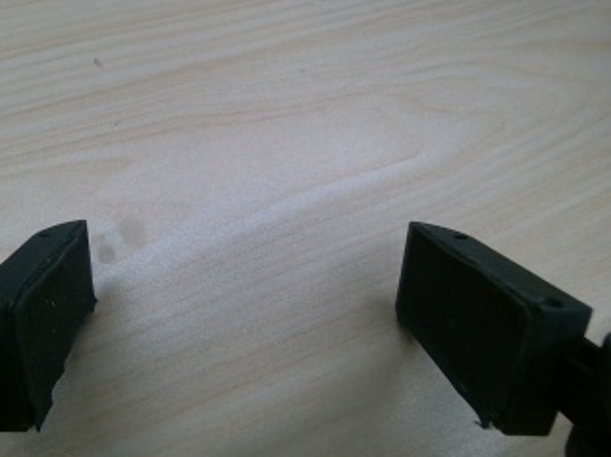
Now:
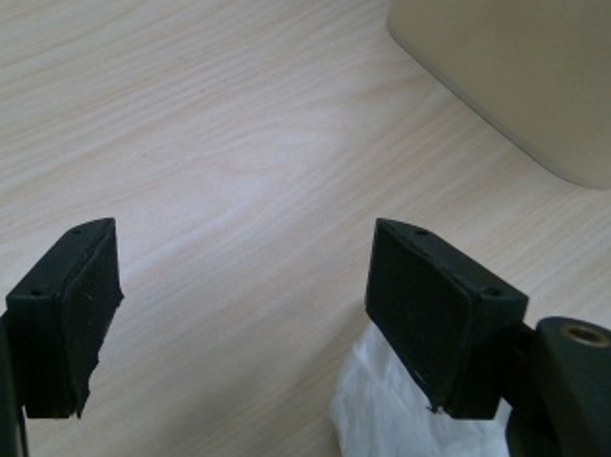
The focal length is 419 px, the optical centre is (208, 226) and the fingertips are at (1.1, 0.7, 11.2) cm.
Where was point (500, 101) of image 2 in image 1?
out of view
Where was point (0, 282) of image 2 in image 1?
[96, 193]
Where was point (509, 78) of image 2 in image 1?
out of view
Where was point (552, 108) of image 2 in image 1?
out of view
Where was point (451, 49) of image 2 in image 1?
out of view
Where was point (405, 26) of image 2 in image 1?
out of view
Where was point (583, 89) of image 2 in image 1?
out of view
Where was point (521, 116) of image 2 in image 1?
out of view
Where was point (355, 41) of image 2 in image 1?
out of view
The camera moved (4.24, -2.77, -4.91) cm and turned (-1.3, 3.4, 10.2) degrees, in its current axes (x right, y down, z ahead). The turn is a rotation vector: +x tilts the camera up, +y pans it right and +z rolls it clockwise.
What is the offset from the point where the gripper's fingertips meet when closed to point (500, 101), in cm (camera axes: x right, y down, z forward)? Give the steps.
Same point in image 1: out of view, so can't triangulate
Depth by eye ≈ 18.2 cm
Right of the camera ≈ 12.9 cm
Down from the camera ≈ -5.5 cm
Offset = (right, down, depth) - fingertips = (12.9, -5.5, 18.2) - (1.1, 0.7, 11.2) = (11.8, -6.2, 7.0) cm
If I closed now, would that point be between the fingertips? no
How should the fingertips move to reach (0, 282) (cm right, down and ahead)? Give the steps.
Same point in image 1: (96, 193)
Lens distortion: small
Corrected for the turn = (96, 193) rotated by (1.3, -3.4, -10.2) degrees = (64, 206)
Parallax in y = 206 - 282 = -76 px
Pixels from centre = 206 - 226 = -20 px
Depth = (focal length × move down - pixels from centre × move ahead) / parallax = (419 × (-2.77) - (-20) × (-4.91)) / (-76) = (-1160.63 - 98.2) / (-76) = -1258.83 / (-76) = 16.6 cm
Right of the camera = (x - centre x) × depth / focal length = (0 - 208) × 16.6 / 419 = -8.2 cm
Down from the camera = (y - centre y) × depth / focal length = (282 - 226) × 16.6 / 419 = 2.2 cm
Offset = (right, down, depth) - fingertips = (-8.2, 2.2, 16.6) - (1.1, 0.7, 11.2) = (-9.3, 1.5, 5.4) cm
If I closed now, would that point be between the fingertips? no
